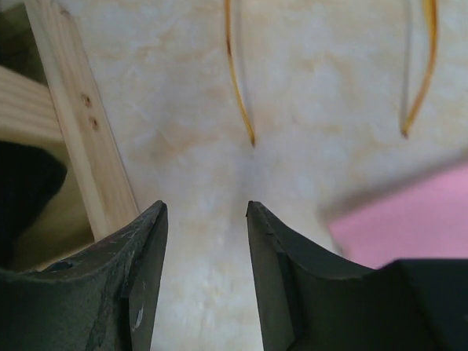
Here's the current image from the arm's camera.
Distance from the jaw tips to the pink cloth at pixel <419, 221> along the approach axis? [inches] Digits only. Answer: 0.9
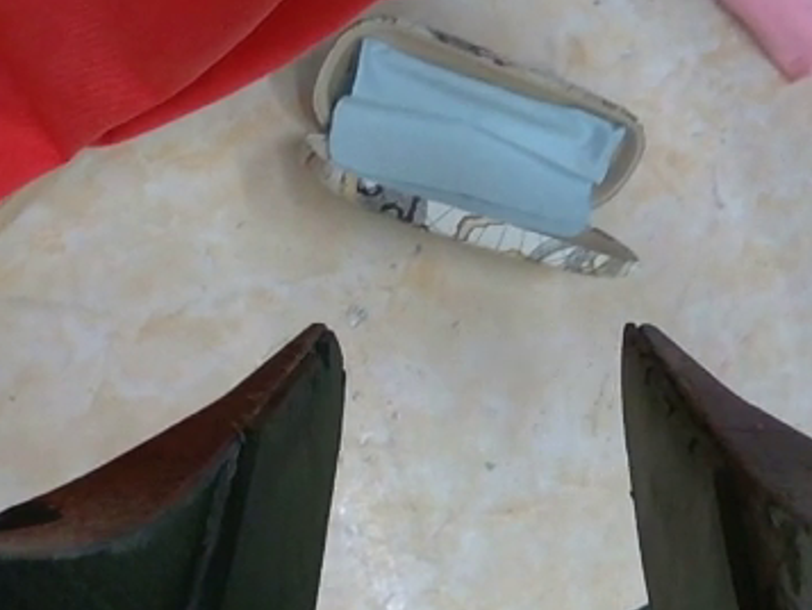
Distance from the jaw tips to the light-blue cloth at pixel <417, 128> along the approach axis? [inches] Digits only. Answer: 8.3
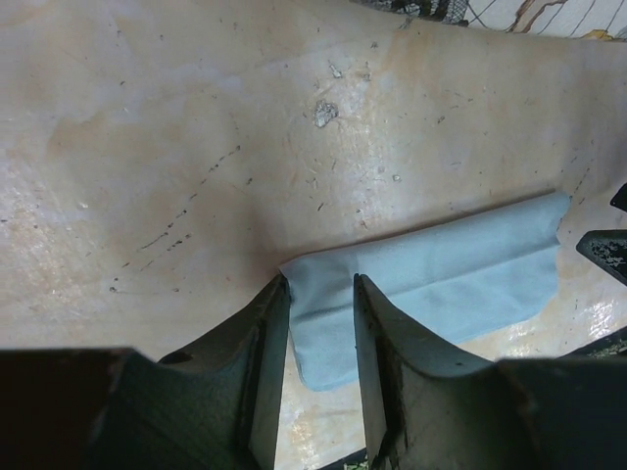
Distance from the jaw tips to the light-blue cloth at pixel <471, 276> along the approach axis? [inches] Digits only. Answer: 0.7
